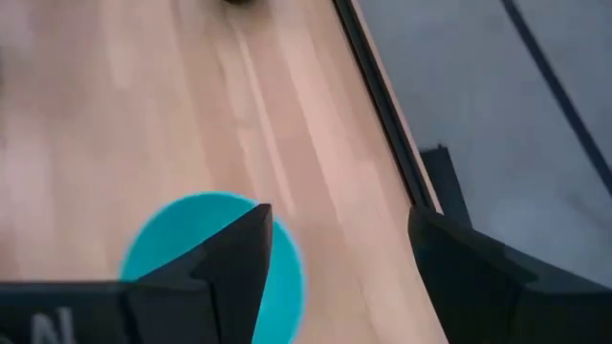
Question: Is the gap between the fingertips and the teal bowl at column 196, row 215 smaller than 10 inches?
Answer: yes

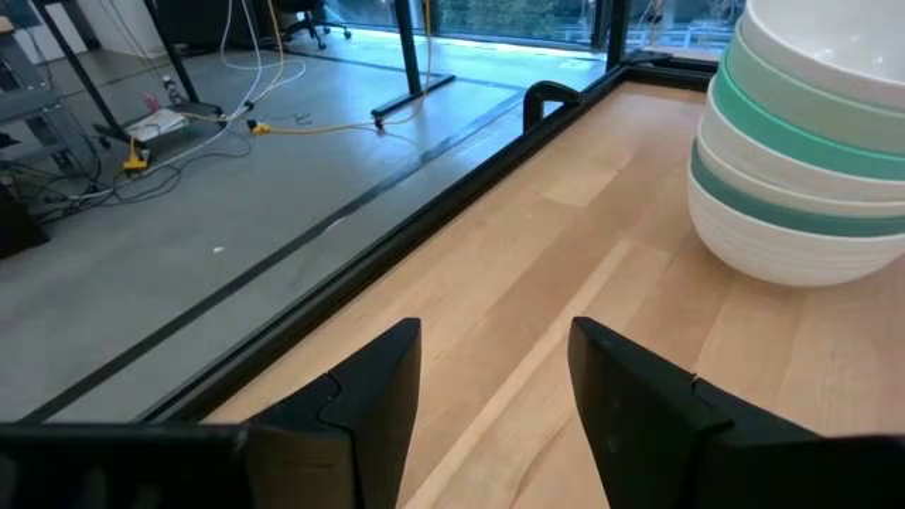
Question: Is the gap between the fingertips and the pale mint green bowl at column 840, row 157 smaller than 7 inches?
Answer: no

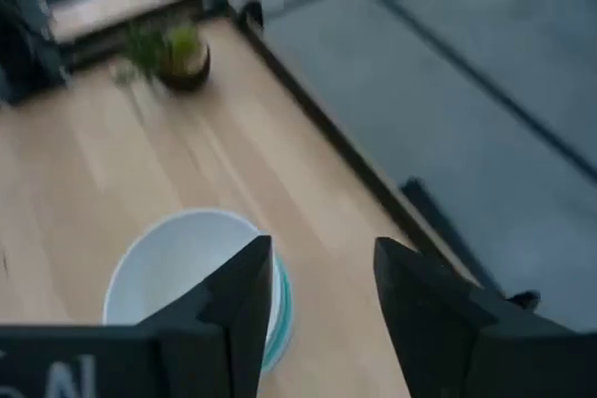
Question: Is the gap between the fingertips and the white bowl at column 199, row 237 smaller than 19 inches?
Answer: yes

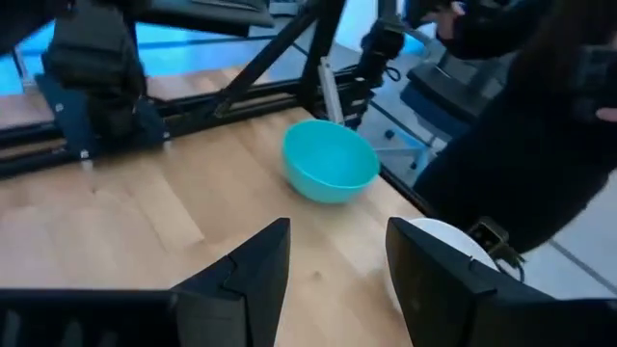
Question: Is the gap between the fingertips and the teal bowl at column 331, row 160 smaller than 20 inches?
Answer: yes

